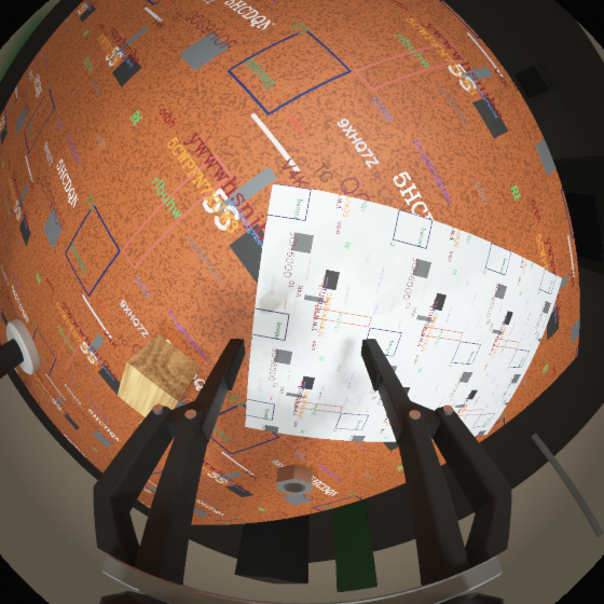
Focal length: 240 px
what is the distance from camera to the spot at pixel (305, 499) minus the distance to the spot at pixel (81, 385)
47 mm.
How far is the block at pixel (156, 376) from me, looking through this camera?
148 mm.
Which of the nut at pixel (294, 476) and the spot at pixel (494, 148) is at the front, depth-wise?
The spot at pixel (494, 148).
what is distance of the spot at pixel (222, 235) to the camera
155 mm.
